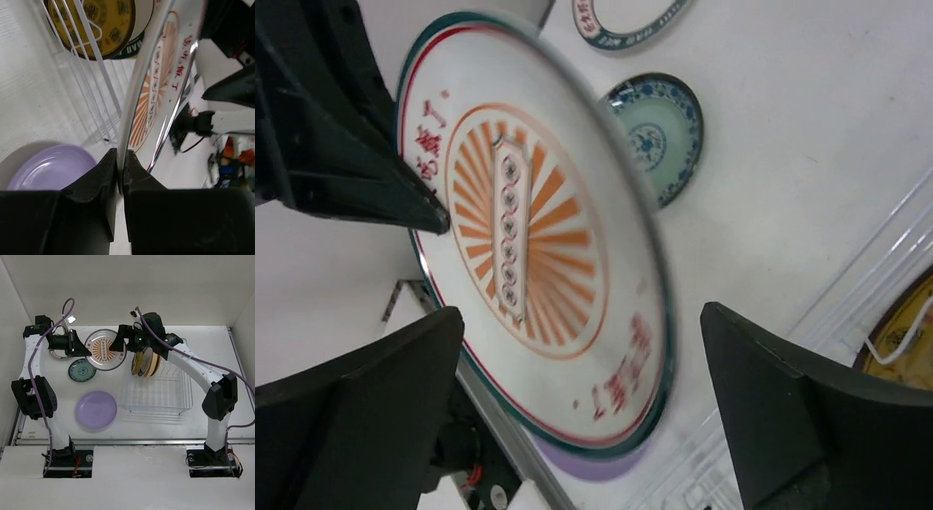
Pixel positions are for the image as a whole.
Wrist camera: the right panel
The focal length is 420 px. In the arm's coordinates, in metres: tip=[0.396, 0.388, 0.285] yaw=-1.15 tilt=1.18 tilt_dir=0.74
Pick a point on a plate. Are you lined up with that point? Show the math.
Plate: pixel (531, 223)
Spot straight below the gripper: (588, 312)
Offset right in the image ≈ -0.023 m
Offset up in the image ≈ 0.035 m
Image right, in the arm's axes = (cos(yaw), sin(yaw)) = (cos(-1.15), sin(-1.15)) = (0.408, -0.913)
Image up, in the arm's axes = (-sin(yaw), cos(yaw)) = (0.913, 0.408)
Move = offset right × image right + offset up × image up = -0.023 × (0.408, -0.913) + 0.035 × (0.913, 0.408) = (0.023, 0.035) m
New position = tip + move = (0.396, 0.388) + (0.023, 0.035) = (0.419, 0.423) m
Distance to move = √(0.023² + 0.035²) = 0.042 m
Lined up (within 0.02 m)? 0.042 ≥ 0.02, so no
